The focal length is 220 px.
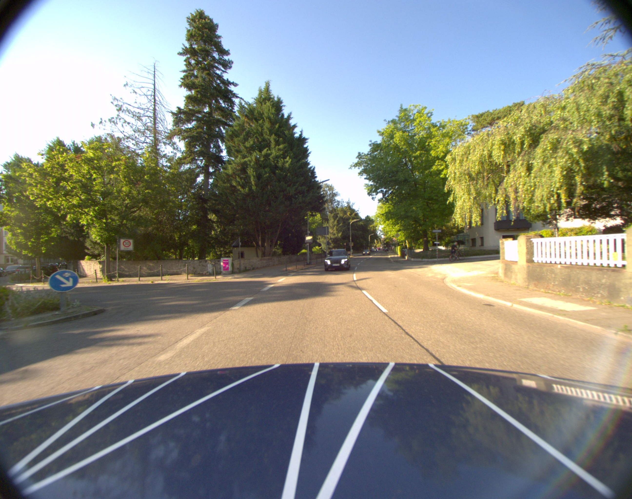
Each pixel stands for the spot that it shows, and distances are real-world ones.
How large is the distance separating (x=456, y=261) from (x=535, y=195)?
679 inches

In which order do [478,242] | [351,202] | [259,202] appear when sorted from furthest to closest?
[351,202] → [478,242] → [259,202]

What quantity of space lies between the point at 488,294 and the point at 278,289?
808 cm

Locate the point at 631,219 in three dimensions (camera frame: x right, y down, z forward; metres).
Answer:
(13.37, -1.40, 9.46)

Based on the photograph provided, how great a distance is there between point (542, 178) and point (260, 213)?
1667 centimetres

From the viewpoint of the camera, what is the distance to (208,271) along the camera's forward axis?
17357mm

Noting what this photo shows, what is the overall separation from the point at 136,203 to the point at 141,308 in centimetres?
1044

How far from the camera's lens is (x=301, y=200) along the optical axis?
18.8m

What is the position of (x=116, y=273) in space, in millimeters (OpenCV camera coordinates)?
(-18180, 1923, 20065)

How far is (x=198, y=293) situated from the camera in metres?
9.91

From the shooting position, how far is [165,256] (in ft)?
63.4

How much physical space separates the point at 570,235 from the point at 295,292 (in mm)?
25528

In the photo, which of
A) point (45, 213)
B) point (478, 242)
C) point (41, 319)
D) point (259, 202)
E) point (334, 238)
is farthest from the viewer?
point (334, 238)

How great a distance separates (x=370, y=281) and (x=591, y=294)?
749 centimetres

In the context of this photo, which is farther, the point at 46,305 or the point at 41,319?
the point at 46,305

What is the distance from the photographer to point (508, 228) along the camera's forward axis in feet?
73.5

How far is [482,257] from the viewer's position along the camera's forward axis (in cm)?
2146

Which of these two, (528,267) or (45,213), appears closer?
(528,267)

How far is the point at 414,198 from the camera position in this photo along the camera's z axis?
90.3ft

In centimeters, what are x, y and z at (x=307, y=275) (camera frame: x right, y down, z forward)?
(-66, 161, 1495)

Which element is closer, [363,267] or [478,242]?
[363,267]

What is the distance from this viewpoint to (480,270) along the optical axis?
47.0ft

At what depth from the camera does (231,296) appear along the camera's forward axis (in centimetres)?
886
